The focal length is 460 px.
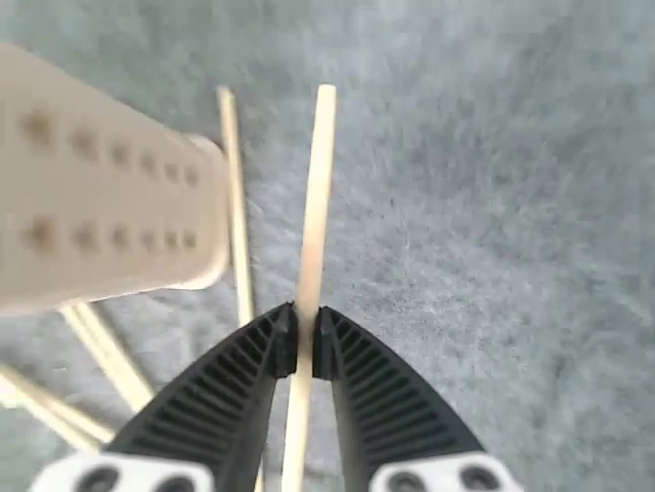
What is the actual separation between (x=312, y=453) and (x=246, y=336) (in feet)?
0.427

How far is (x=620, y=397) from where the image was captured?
0.192 metres

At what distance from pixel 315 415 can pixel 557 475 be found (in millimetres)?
107

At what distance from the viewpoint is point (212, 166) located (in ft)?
0.689

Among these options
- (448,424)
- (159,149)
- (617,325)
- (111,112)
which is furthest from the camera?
(617,325)

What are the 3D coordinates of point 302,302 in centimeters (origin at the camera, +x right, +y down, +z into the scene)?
(-1.0, 1.6, 13.0)

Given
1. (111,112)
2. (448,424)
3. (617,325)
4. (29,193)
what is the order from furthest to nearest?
(617,325)
(111,112)
(29,193)
(448,424)

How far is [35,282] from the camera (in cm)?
11.5

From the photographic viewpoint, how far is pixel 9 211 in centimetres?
10.6

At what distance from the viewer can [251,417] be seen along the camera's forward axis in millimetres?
91

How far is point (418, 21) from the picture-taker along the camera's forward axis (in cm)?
20.2

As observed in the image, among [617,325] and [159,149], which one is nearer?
[159,149]

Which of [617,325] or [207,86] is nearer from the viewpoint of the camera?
[617,325]

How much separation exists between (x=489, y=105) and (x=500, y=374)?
116 mm

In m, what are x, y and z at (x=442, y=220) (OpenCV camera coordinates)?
(0.046, -0.012, 0.203)

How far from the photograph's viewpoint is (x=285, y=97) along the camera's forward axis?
0.704 ft

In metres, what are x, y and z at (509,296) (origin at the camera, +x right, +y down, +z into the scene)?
(0.074, 0.021, 0.199)

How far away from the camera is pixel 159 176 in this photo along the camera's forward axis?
168mm

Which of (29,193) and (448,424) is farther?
(29,193)

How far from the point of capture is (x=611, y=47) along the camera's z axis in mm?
189

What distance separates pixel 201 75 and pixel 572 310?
19.9 centimetres

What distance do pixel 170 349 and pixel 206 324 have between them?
0.023 metres

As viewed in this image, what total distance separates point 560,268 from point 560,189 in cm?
3.3
